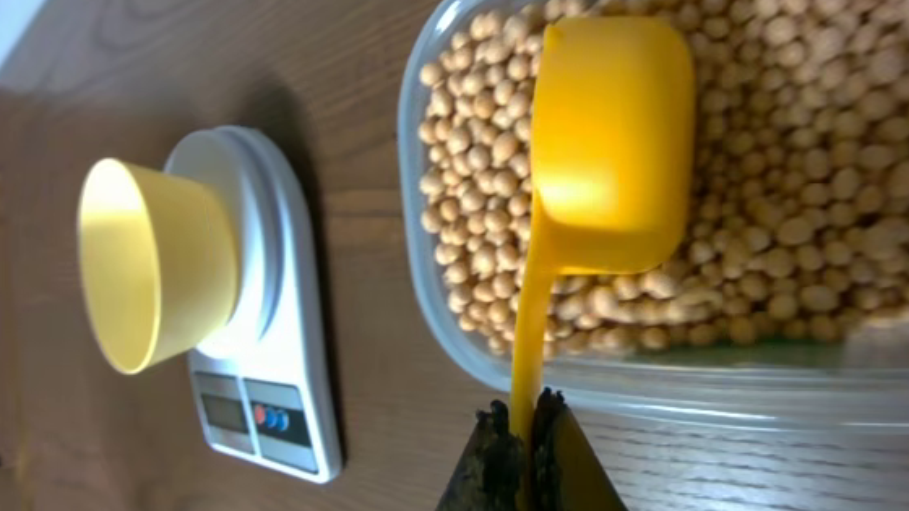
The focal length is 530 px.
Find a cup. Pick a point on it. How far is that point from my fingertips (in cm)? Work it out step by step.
Where the fingertips would meet: at (508, 458), depth: about 9.5 cm
Cup: at (159, 261), depth: about 25.4 cm
Ahead = object depth - fingertip depth = 25.4 - 9.5 = 15.9 cm
Right of the fingertips: about -17.0 cm
Down from the fingertips: about -3.6 cm
Straight-line distance = sqrt(ahead^2 + right^2 + down^2) = sqrt(15.9^2 + (-17.0)^2 + (-3.6)^2) = 23.6 cm
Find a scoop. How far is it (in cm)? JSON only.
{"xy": [614, 103], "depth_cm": 10.9}
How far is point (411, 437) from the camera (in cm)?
27.9
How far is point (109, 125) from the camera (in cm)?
51.2
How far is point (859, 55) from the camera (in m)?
0.119
